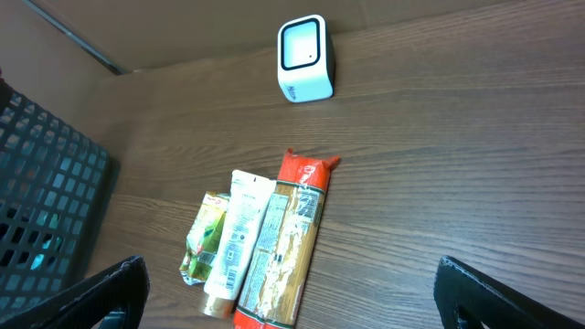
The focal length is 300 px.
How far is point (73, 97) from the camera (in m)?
0.953
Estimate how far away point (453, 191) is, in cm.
37.2
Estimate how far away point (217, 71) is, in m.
0.709
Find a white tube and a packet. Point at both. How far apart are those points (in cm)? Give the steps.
White tube: at (252, 187), depth ≈ 46.8 cm
Packet: at (204, 236), depth ≈ 44.6 cm
Offset across the image ≈ 10.0 cm
Depth offset = 46.8 - 44.6 = 2.2 cm
Straight-line distance = sqrt(offset across the image^2 + depth offset^2) = sqrt(10.0^2 + 2.2^2) = 10.2 cm
